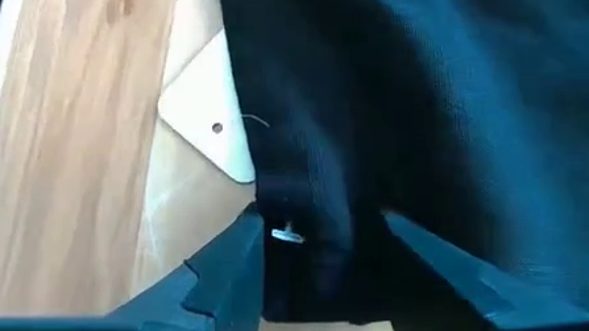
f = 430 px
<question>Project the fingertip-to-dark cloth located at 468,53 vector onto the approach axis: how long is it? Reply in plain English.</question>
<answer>0.9 in.</answer>
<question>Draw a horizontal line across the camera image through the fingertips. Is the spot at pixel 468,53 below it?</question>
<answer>No.</answer>
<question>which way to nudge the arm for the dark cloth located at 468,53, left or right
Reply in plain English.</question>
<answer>Pretty sure it's right.</answer>
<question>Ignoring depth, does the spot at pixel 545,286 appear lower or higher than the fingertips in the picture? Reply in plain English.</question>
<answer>The spot at pixel 545,286 is lower in the picture.</answer>
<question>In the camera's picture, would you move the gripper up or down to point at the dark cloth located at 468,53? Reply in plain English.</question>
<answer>Up, in its own frame.</answer>
